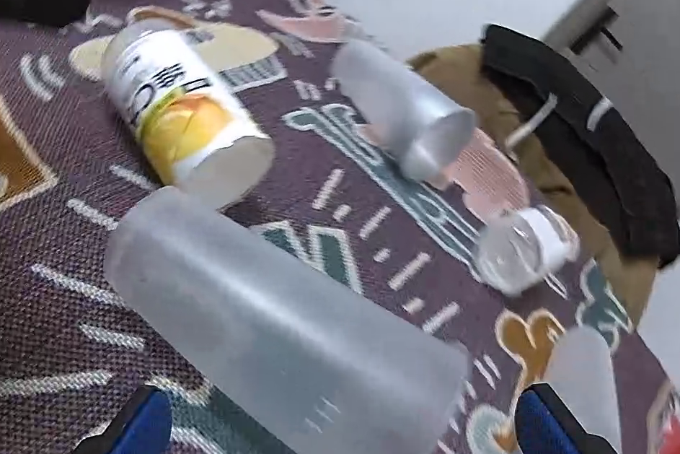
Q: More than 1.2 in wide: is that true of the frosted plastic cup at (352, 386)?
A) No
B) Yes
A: B) Yes
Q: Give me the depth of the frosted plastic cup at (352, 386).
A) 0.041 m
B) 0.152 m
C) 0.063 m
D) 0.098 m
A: B) 0.152 m
